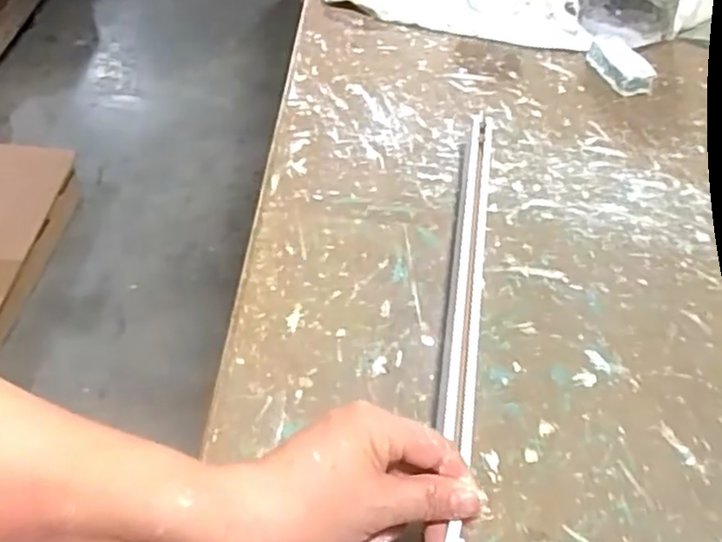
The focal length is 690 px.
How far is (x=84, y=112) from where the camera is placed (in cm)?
222.5

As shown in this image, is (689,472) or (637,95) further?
(637,95)

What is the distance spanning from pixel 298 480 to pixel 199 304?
1429 millimetres

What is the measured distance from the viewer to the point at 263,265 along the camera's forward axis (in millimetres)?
512

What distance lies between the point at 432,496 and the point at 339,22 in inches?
22.61

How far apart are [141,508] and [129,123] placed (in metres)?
2.117

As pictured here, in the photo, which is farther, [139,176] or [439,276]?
[139,176]

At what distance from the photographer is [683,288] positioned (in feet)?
1.757

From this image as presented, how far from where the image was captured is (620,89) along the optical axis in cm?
69.8

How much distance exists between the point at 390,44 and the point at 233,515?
0.563 metres

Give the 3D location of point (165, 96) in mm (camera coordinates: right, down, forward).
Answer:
(-649, -577, 2288)

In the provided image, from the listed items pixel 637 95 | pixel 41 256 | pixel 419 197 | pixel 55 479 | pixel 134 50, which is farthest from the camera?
pixel 134 50

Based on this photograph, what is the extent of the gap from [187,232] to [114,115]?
657mm

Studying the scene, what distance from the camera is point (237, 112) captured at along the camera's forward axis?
87.47 inches

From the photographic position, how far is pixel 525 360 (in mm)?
476

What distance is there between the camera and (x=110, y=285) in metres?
1.691

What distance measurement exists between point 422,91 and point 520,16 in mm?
200

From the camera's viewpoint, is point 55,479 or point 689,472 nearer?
point 55,479

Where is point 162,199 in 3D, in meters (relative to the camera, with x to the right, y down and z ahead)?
(-0.541, -0.195, 1.881)

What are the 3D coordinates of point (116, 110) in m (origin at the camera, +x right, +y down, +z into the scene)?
(-0.791, -0.518, 2.232)

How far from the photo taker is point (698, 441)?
0.445 meters

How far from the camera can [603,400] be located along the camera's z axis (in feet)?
1.511

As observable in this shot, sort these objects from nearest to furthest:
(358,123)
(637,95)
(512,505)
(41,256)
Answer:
(512,505)
(358,123)
(637,95)
(41,256)
